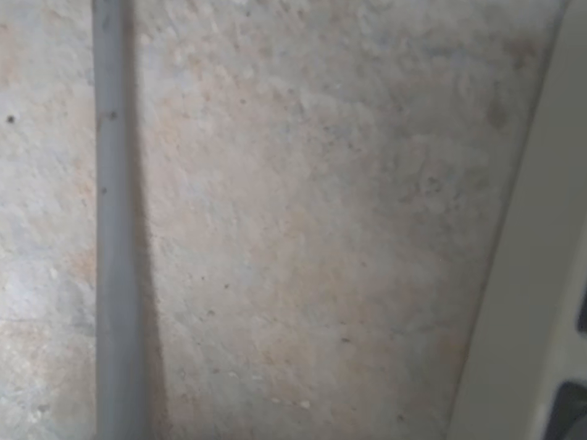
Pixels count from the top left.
point x=333, y=195 distance to camera	10 centimeters
range point x=442, y=340 to point x=330, y=325	3 centimeters
point x=442, y=340 z distance from camera	11 centimeters
